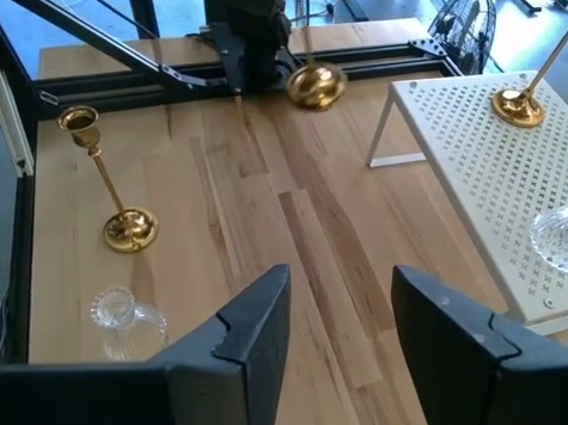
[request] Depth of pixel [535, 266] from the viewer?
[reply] Approximately 34.6 centimetres.
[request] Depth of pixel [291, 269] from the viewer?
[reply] Approximately 50.6 centimetres.
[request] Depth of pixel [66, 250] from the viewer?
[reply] Approximately 50.6 centimetres.
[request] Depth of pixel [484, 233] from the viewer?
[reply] Approximately 36.5 centimetres.
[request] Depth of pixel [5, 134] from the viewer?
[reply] Approximately 55.6 centimetres.
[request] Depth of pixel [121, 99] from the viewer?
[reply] Approximately 64.4 centimetres.
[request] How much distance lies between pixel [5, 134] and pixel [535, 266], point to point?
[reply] Approximately 66.9 centimetres.
